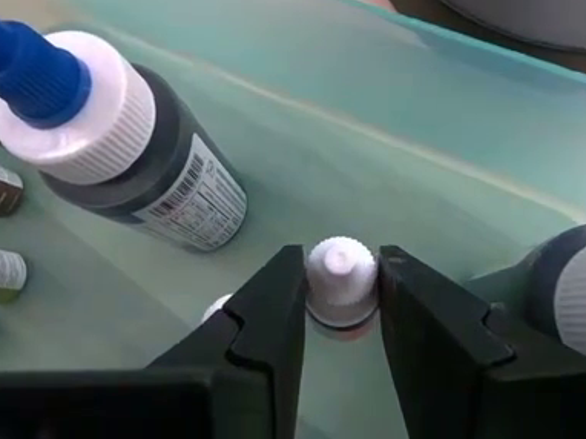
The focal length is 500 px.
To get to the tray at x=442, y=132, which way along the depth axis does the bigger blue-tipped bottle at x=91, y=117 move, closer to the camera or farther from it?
farther
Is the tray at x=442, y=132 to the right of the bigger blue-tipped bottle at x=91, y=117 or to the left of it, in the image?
right
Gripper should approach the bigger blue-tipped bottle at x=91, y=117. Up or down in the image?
up
